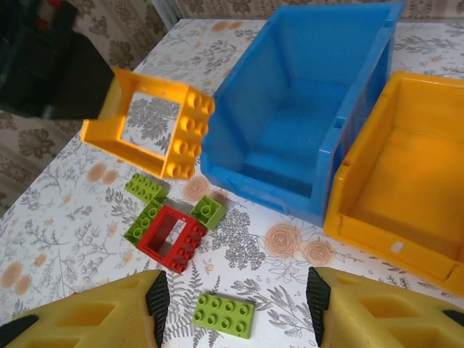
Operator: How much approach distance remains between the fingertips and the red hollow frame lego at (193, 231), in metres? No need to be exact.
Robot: Around 0.21m forward.
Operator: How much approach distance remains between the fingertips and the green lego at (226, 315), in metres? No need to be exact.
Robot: Around 0.13m forward.
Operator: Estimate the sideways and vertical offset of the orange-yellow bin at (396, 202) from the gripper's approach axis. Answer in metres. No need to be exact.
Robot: It's 0.17m right and 0.08m down.
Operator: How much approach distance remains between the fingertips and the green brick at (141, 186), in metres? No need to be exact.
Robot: Around 0.30m forward.
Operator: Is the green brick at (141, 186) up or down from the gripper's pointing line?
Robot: The gripper should go down.
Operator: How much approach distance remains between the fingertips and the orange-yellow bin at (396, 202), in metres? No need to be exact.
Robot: Around 0.19m forward.
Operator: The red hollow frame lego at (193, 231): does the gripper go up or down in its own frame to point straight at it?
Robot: You'd move down.
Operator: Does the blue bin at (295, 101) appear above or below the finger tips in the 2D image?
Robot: The blue bin at (295, 101) appears above the finger tips in the 2D image.
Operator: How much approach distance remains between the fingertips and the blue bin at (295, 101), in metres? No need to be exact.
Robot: Around 0.36m forward.
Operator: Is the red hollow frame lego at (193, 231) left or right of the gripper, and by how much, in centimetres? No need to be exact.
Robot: Just about 5cm left.
